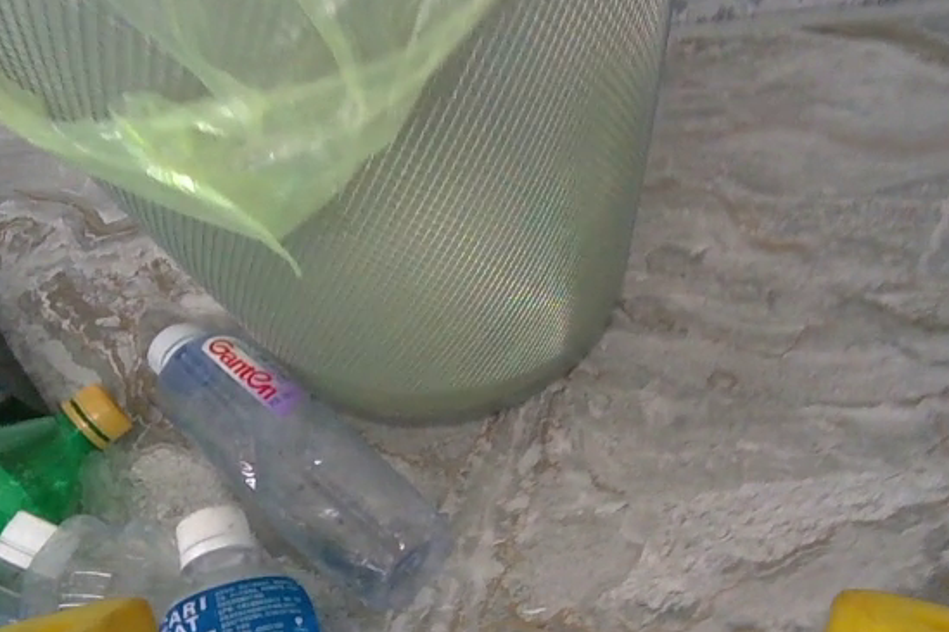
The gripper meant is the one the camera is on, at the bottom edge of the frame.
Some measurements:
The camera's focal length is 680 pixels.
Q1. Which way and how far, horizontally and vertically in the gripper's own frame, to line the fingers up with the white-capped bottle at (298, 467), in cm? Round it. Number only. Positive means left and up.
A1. 8, -9

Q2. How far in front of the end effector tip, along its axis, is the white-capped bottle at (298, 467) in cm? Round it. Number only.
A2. 18

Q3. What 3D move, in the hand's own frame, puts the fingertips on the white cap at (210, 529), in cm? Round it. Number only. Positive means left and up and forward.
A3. 12, -11, 16

